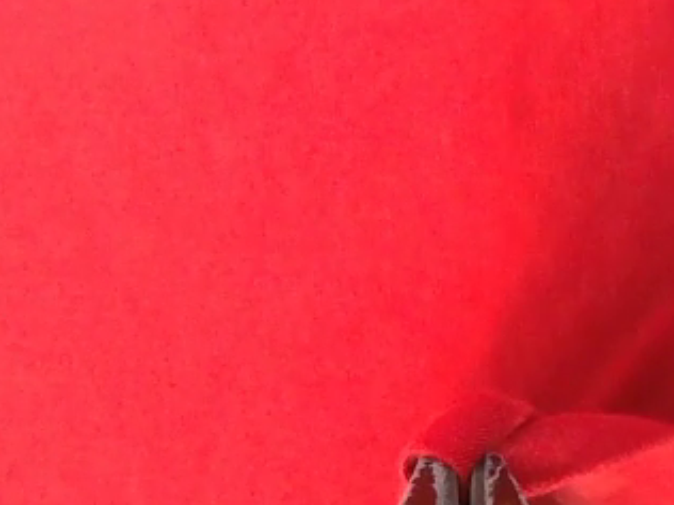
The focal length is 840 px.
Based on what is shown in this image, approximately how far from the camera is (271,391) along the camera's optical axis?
354 millimetres

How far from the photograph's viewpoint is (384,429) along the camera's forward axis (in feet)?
1.087

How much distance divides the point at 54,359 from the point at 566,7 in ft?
0.896

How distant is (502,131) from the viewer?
0.966 ft

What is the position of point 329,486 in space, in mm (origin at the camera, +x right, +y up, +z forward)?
(-3, -98, 347)

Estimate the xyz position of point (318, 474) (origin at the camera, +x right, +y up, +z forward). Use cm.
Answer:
(-0.8, -9.3, 34.8)

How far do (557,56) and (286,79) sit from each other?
0.104 m

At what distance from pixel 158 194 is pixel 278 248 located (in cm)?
5.8

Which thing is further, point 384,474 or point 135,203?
point 135,203

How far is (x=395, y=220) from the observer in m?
0.318

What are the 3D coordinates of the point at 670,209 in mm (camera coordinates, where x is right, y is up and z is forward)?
(111, 15, 271)

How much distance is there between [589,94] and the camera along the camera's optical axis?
0.915 ft

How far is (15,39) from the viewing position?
1.276 feet

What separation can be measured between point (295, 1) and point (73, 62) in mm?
107

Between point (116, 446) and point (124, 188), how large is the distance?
11.9 cm

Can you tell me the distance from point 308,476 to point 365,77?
163 mm

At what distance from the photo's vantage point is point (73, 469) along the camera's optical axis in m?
0.412

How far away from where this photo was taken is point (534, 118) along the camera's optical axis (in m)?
0.288

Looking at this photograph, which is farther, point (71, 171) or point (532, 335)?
point (71, 171)

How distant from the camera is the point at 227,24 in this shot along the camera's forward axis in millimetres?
340

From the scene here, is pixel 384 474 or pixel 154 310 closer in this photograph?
pixel 384 474

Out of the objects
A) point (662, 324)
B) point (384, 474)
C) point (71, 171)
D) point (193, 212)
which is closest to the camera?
point (662, 324)

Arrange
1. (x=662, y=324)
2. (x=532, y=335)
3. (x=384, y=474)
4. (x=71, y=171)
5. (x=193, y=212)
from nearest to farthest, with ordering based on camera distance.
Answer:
(x=662, y=324)
(x=532, y=335)
(x=384, y=474)
(x=193, y=212)
(x=71, y=171)
